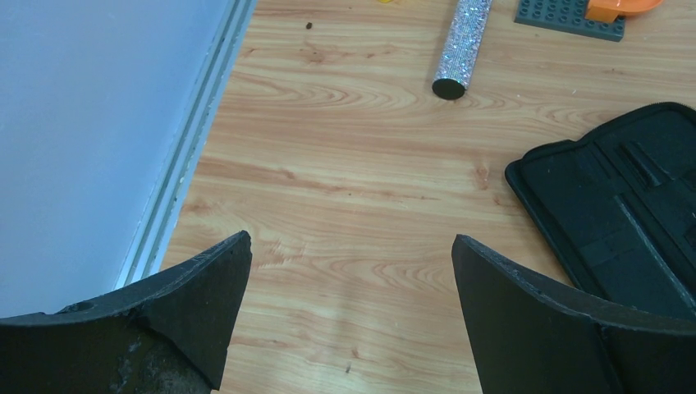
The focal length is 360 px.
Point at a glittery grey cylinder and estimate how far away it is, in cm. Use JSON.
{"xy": [460, 51], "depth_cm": 39.9}
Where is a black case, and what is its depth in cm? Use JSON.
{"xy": [602, 186], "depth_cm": 35.5}
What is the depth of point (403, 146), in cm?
40.2
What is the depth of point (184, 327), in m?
0.090
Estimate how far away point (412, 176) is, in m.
0.387
